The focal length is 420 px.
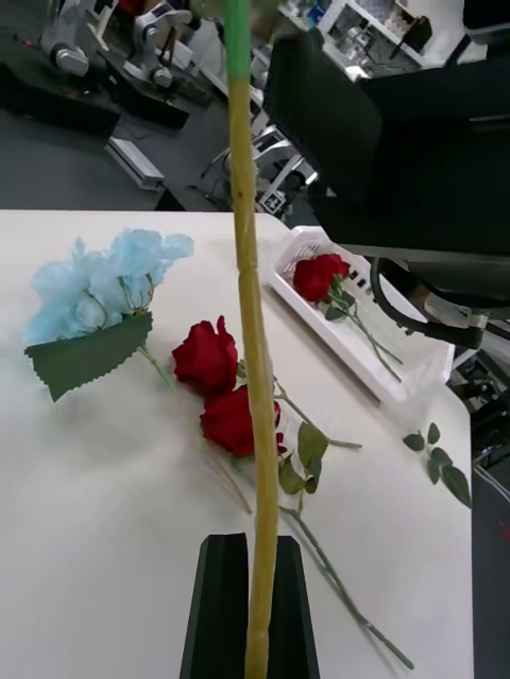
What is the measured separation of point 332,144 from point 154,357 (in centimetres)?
36.8

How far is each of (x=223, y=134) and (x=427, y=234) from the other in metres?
5.091

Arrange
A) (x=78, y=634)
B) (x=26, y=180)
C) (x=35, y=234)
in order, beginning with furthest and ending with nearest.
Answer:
(x=26, y=180) → (x=35, y=234) → (x=78, y=634)

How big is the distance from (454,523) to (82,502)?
54.7cm

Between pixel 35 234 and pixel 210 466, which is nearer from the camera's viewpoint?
pixel 210 466

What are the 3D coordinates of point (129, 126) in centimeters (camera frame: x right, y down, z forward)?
(-91.1, -157.5, 304.7)

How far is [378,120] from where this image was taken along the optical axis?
0.148 m

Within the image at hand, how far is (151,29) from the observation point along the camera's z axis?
3.150 metres

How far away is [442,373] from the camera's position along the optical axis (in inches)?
28.22

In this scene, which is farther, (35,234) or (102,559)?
(35,234)

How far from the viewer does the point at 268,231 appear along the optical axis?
99.9cm

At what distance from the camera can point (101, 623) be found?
266 millimetres

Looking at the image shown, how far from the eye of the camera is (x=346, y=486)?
0.520 metres

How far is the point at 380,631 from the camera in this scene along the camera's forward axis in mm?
397

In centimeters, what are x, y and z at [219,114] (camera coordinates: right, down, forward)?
(-42.6, -289.3, 528.9)

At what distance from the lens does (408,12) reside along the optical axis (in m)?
4.329

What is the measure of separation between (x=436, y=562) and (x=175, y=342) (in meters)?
0.432

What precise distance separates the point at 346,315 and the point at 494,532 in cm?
232.8

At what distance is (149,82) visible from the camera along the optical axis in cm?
346.2

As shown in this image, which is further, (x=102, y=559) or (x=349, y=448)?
(x=349, y=448)

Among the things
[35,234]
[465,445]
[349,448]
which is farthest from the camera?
[465,445]

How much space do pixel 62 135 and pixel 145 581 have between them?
264.6cm

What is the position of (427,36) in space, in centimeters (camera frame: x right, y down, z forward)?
(183.2, -318.9, 431.7)
